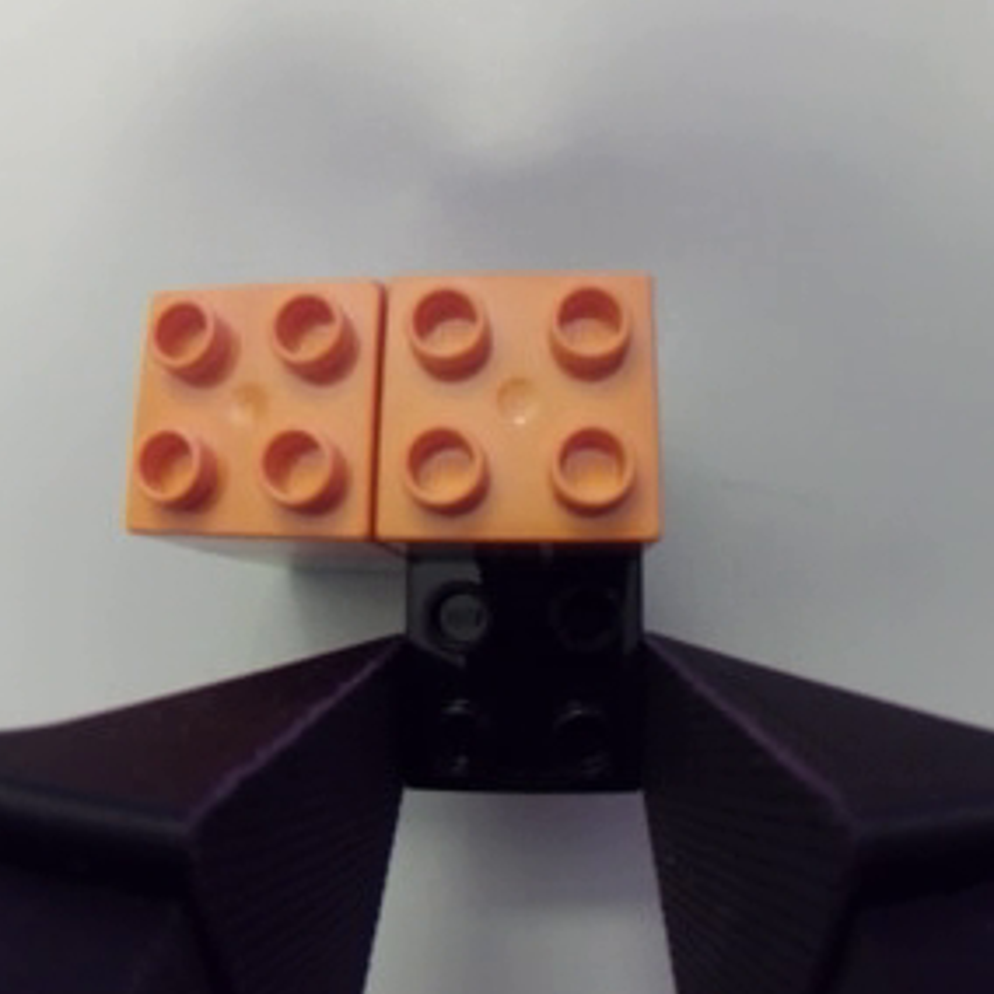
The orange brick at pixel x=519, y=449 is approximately 3.0 centimetres in width.
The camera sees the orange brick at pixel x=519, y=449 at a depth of 8.7 centimetres.
